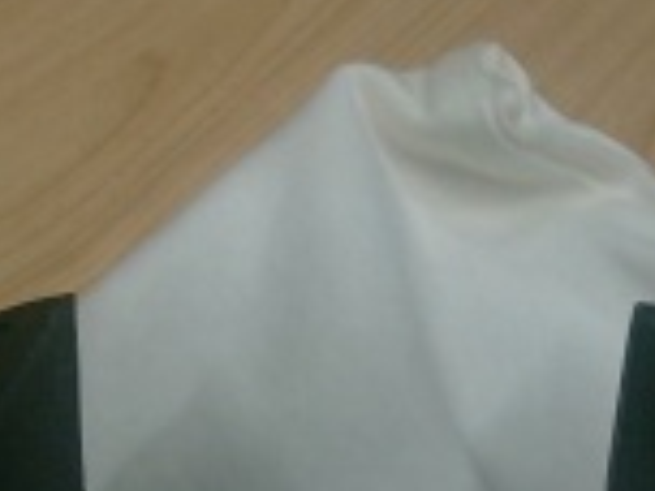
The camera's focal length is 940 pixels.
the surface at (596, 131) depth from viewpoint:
19.6 centimetres
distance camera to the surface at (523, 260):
17.2 centimetres
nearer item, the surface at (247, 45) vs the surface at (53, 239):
The surface at (53, 239)
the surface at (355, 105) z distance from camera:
19.6 centimetres
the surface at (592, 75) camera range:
21.2 centimetres
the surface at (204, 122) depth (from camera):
20.0 centimetres
